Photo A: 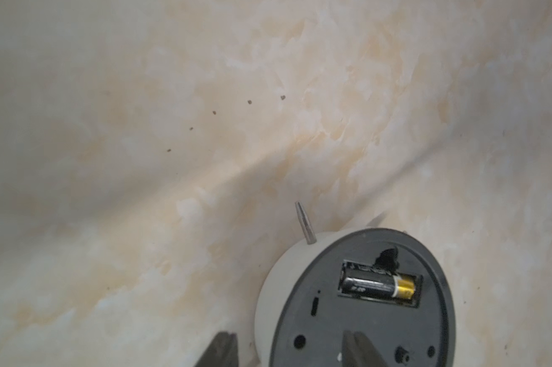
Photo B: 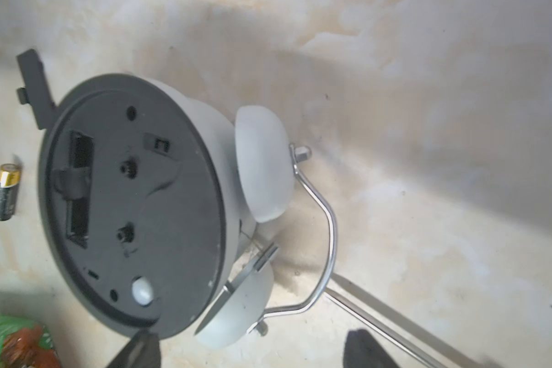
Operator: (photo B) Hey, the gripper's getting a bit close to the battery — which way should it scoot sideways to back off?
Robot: Right.
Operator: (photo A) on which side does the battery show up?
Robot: Right.
